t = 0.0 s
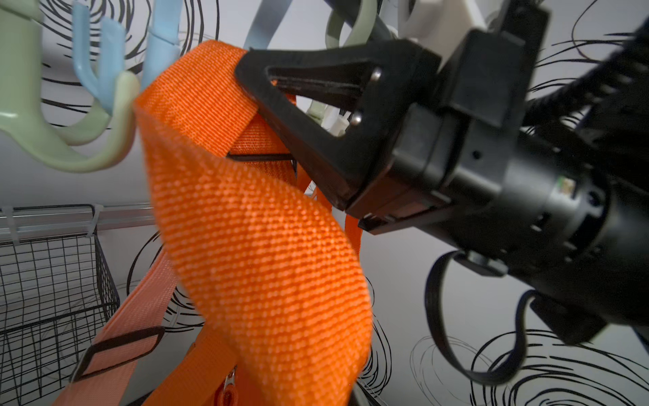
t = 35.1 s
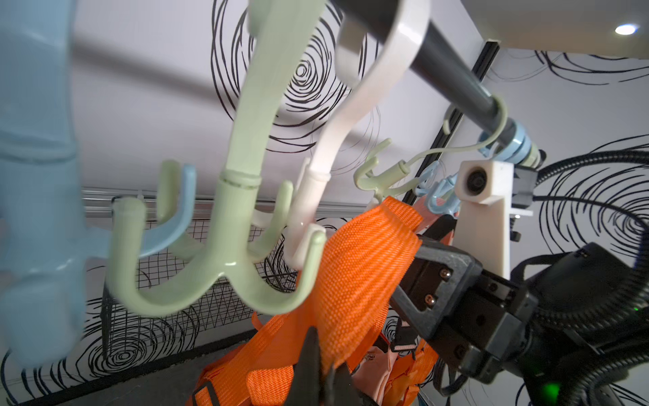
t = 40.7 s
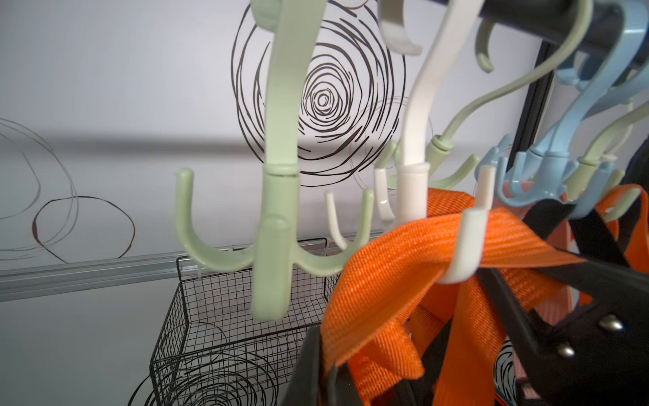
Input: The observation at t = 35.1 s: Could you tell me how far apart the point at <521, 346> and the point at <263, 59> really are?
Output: 25 centimetres.
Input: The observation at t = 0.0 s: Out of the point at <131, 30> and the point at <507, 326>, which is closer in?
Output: The point at <131, 30>.
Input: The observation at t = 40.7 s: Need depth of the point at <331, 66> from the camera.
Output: 39 centimetres.
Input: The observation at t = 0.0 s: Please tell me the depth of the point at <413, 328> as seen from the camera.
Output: 58 centimetres.
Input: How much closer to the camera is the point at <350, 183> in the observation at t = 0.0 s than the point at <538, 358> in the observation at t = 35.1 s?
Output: 10 centimetres.
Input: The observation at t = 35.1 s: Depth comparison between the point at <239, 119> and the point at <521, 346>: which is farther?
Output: The point at <521, 346>.
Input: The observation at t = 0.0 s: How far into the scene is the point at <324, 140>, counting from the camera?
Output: 9 centimetres.
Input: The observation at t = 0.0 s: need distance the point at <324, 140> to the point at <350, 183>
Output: 2 centimetres.
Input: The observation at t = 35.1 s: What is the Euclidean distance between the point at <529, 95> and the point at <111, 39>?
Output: 86 centimetres.
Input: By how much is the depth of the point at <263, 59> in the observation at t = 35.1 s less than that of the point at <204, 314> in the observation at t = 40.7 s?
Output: 39 centimetres.
